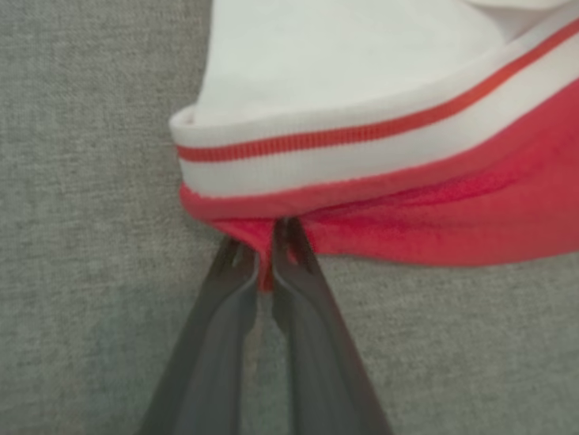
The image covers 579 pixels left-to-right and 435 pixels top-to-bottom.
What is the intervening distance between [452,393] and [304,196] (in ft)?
0.207

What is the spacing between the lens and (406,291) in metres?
0.101

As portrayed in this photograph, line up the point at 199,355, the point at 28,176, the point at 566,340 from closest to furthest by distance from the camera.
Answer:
1. the point at 199,355
2. the point at 28,176
3. the point at 566,340

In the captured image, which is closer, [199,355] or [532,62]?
[199,355]

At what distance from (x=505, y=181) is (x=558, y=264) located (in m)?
0.028

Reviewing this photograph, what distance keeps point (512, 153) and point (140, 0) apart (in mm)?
108

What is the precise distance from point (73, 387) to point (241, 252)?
0.159 ft

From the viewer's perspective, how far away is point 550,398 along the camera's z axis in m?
0.106

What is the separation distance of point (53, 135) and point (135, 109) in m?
0.021

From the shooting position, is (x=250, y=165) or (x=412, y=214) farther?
(x=412, y=214)

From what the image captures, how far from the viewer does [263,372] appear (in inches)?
3.61

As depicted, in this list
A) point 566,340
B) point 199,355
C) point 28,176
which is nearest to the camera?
point 199,355

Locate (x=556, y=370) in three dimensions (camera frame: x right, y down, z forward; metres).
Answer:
(0.069, 0.040, 0.107)

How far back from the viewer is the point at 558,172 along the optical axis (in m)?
0.111

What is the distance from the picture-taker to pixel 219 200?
3.19 inches

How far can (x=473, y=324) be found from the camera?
0.103 metres

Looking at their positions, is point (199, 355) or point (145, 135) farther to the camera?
point (145, 135)

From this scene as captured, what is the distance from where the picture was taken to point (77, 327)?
0.278 ft

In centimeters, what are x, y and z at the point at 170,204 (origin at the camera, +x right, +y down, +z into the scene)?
(-2.9, -0.3, 9.2)

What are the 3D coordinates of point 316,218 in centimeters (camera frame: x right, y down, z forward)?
(0.7, 0.0, 9.7)

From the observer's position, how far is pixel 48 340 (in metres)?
0.083

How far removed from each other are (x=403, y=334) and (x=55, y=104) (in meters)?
0.105

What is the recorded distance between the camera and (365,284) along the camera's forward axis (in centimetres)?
9.9
